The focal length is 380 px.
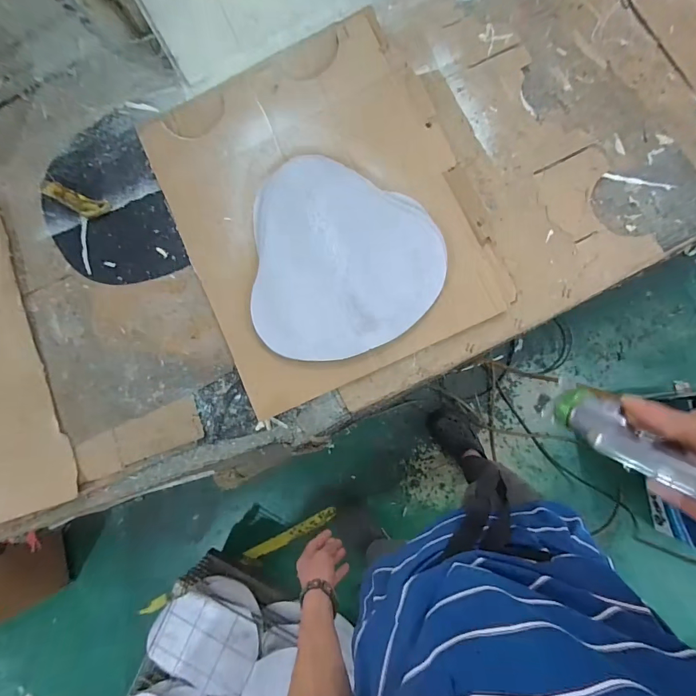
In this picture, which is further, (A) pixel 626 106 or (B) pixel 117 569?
(B) pixel 117 569

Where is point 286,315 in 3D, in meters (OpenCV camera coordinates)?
(-0.106, -0.057, 0.661)

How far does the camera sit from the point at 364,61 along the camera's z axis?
70.3 centimetres

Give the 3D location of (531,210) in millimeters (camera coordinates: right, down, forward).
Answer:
(321, -241, 670)

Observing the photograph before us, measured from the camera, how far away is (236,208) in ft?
2.37

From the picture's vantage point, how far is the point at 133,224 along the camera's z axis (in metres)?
0.73

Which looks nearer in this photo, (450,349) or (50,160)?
(450,349)

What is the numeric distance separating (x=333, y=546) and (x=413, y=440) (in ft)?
2.38

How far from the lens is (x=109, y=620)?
4.722ft

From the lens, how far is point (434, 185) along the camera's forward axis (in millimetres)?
680

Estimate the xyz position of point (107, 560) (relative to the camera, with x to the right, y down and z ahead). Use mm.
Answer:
(-906, 798, 1451)

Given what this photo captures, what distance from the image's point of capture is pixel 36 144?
0.77 metres

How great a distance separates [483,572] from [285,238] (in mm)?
559

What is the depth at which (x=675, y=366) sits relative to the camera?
129.7cm

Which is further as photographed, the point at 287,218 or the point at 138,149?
the point at 138,149

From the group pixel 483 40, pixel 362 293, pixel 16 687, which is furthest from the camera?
pixel 16 687

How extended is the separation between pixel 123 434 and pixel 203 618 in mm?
745

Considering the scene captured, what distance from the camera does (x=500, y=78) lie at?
715 millimetres

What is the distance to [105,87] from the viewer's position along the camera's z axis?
76.7cm

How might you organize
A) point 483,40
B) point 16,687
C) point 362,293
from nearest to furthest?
1. point 362,293
2. point 483,40
3. point 16,687

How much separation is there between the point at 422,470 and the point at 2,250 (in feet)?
4.16

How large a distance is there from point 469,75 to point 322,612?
0.94 metres

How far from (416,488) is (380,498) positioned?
134 millimetres
